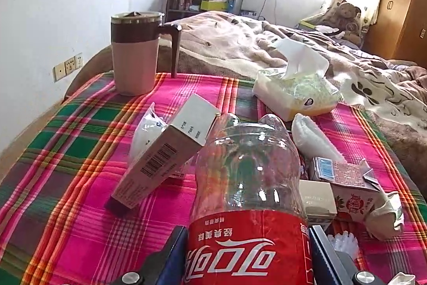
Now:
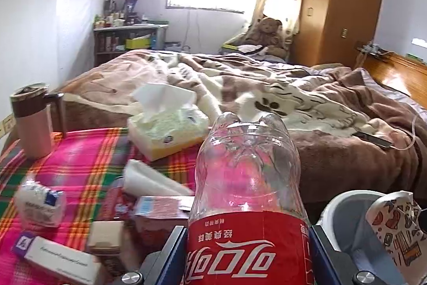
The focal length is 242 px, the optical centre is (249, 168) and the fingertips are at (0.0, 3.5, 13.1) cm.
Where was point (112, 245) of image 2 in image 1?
[327, 211]
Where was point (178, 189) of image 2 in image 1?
[341, 156]
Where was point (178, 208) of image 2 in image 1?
[361, 176]
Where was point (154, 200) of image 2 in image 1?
[332, 164]
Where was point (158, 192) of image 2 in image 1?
[329, 155]
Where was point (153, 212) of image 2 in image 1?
[336, 178]
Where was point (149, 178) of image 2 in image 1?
[320, 138]
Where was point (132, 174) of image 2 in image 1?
[307, 130]
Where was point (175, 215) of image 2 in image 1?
[360, 184]
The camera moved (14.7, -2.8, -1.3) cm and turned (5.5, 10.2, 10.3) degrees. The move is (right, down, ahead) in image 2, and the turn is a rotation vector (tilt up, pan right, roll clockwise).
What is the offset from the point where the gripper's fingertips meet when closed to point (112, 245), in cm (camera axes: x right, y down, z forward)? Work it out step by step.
Same point in image 1: (327, 211)
Lens distortion: too large to triangulate
Depth: about 17.4 cm
Right of the camera: about -11.6 cm
Down from the camera: about 6.5 cm
Offset = (right, down, depth) - fingertips = (-11.6, 6.5, 17.4) - (0.0, 3.5, 13.1) = (-11.6, 3.0, 4.3) cm
Between the fingers? no
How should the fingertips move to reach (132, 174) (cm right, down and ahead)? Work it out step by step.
Same point in image 1: (307, 130)
Lens distortion: too large to triangulate
Depth: about 26.3 cm
Right of the camera: about -13.8 cm
Down from the camera: about 0.7 cm
Offset = (right, down, depth) - fingertips = (-13.8, 0.7, 26.3) - (0.0, 3.5, 13.1) = (-13.8, -2.8, 13.2) cm
Between the fingers? no
